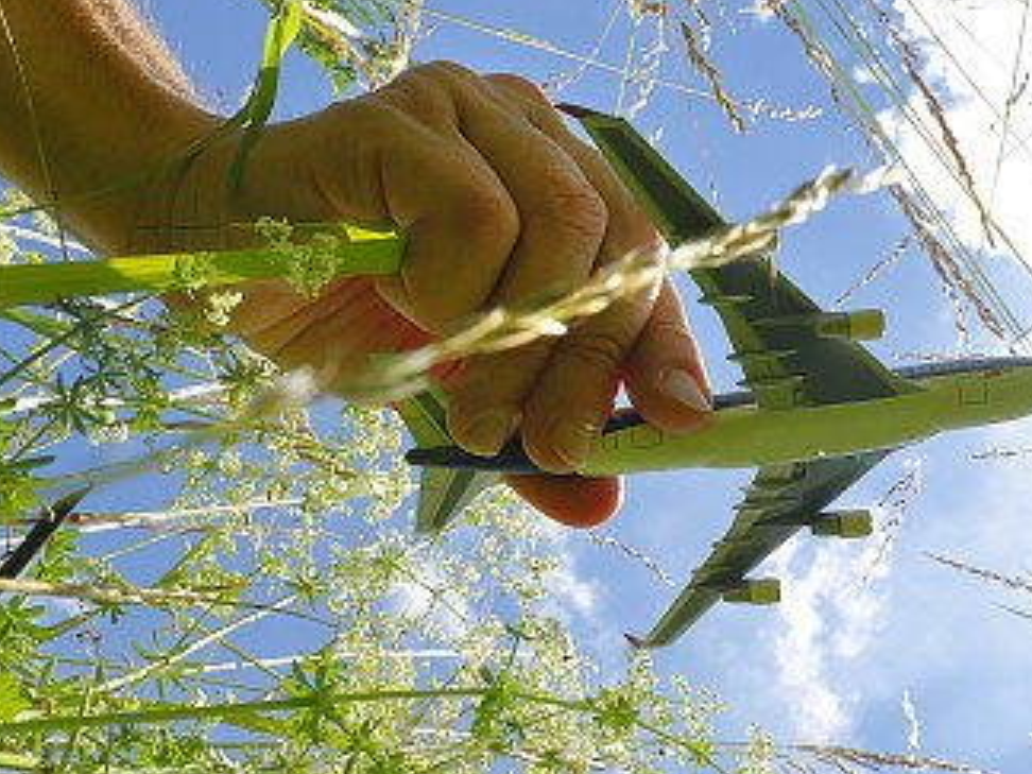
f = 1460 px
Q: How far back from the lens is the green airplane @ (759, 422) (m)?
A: Depth: 0.327 m.
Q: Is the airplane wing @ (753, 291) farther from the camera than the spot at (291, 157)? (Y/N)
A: Y
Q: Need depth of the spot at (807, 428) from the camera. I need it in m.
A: It's 0.326 m away.
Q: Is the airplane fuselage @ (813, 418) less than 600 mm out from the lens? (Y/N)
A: Y
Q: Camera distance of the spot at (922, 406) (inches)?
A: 12.9 in, roughly.
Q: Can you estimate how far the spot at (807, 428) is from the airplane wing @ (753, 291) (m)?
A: Estimated: 0.033 m.
